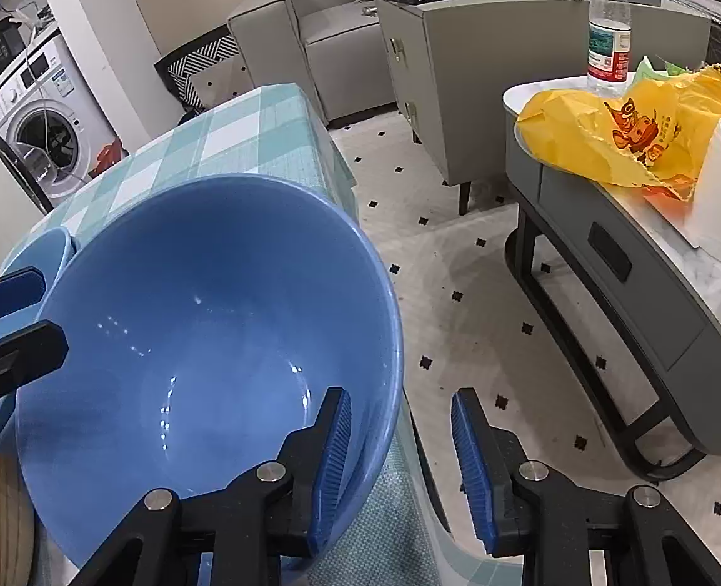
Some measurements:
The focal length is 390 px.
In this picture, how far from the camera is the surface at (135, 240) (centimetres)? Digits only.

16.8

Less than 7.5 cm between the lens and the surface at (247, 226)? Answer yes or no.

no

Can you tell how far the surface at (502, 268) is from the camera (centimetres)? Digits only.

74.5

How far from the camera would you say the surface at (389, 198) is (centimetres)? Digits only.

96.4

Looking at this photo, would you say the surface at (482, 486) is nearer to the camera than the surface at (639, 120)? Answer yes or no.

yes

